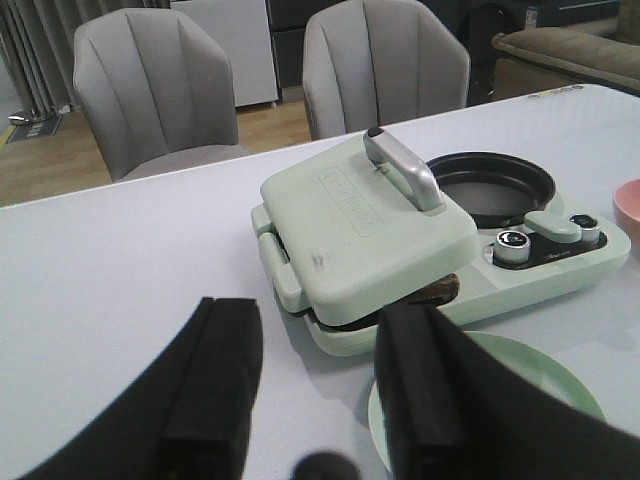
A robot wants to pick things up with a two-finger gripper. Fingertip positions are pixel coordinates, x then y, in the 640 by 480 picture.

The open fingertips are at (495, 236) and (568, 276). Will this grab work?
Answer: No

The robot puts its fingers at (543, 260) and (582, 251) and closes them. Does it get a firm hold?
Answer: Yes

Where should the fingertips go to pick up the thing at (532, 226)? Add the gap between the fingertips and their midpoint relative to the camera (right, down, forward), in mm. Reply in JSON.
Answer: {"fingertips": [[515, 225], [591, 263]], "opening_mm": 86, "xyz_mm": [233, 26, 500]}

